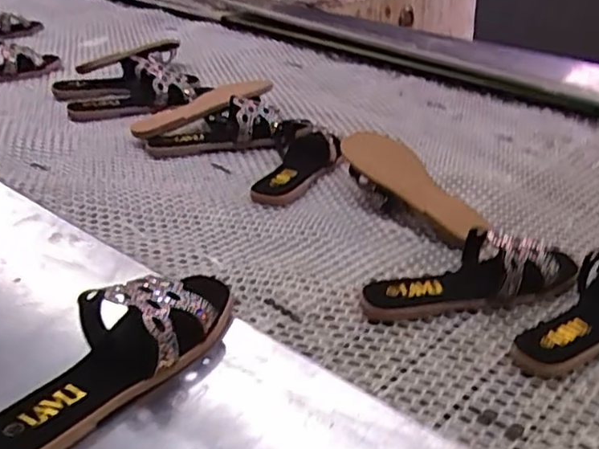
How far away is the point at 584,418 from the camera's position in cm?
46.9

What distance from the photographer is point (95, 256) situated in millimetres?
735

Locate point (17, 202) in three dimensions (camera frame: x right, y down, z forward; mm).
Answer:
(-357, -20, 878)

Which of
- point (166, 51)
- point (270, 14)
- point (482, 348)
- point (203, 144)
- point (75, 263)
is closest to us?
point (482, 348)

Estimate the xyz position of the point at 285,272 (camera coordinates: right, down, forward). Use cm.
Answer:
(-1.4, 5.7, 70.1)

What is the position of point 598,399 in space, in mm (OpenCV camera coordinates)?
(265, 154, 486)

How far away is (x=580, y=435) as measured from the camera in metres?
0.46

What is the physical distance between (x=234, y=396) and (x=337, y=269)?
0.797ft

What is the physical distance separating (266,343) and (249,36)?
1.36 m

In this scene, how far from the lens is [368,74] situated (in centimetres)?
147.2

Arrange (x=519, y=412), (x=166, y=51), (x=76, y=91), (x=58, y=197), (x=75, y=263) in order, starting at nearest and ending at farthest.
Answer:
(x=519, y=412) < (x=75, y=263) < (x=58, y=197) < (x=76, y=91) < (x=166, y=51)

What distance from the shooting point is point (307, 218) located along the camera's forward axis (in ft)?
2.70

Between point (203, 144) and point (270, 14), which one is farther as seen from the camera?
point (270, 14)

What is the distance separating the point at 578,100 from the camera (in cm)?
114.8

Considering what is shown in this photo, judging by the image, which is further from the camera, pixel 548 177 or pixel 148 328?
pixel 548 177

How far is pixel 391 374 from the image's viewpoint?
54.8 cm

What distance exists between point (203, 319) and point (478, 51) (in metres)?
1.08

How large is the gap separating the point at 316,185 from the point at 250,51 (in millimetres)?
872

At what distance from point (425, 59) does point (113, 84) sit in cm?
64.7

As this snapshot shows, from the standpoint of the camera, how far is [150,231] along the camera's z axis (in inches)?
32.41

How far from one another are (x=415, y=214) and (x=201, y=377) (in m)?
0.38

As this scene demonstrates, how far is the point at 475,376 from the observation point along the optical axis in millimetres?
532

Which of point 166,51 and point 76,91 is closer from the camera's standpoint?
point 76,91
